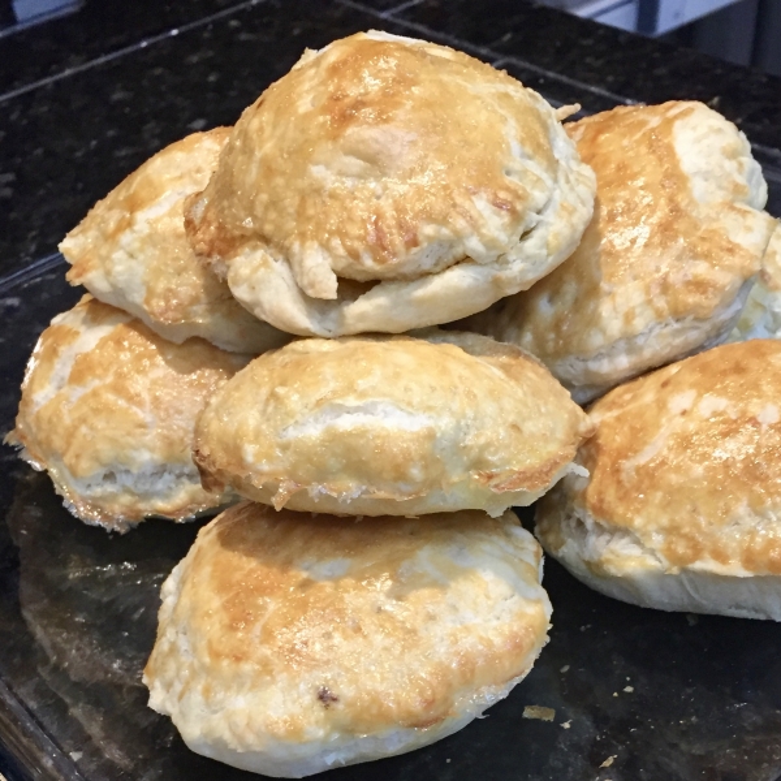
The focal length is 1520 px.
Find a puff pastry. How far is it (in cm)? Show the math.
Pixel: (344, 633)
Endpoints: (145, 672), (547, 598)
Size in pixels = √((547 - 145)² + (672 - 598)²) = 409 px
Real size ≈ 10.9 cm
Depth = focal length · real size / size in pixels = 1520 · 10.9 / 409 = 40.5 cm
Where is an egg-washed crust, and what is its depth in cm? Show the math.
Pixel: (389, 191)
Endpoints: (186, 223), (581, 164)
Size in pixels = √((581 - 186)² + (223 - 164)²) = 399 px
Real size ≈ 11.1 cm
Depth = focal length · real size / size in pixels = 1520 · 11.1 / 399 = 42.3 cm
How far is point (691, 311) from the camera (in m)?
0.446
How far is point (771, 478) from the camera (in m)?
0.417
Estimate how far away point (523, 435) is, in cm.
40.5
